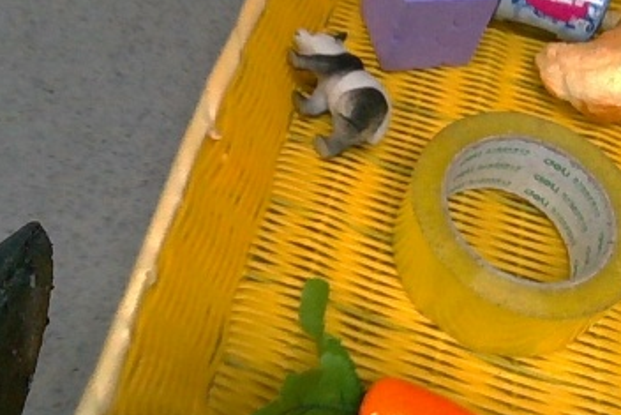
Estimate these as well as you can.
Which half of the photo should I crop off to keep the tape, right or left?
left
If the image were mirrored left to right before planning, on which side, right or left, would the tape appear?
left
